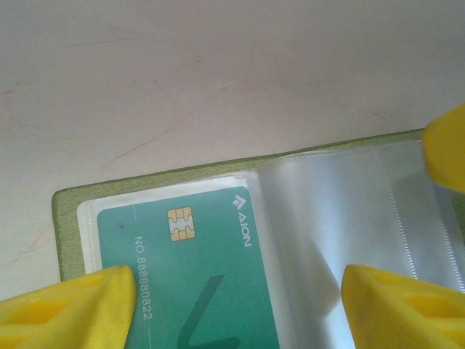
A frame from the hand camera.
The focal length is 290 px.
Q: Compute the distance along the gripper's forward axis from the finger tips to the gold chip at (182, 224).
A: 1.8 centimetres
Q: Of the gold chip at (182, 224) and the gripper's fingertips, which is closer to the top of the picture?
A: the gold chip at (182, 224)
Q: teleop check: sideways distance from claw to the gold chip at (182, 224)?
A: 2.0 centimetres to the left
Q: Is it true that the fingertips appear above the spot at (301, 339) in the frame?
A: yes
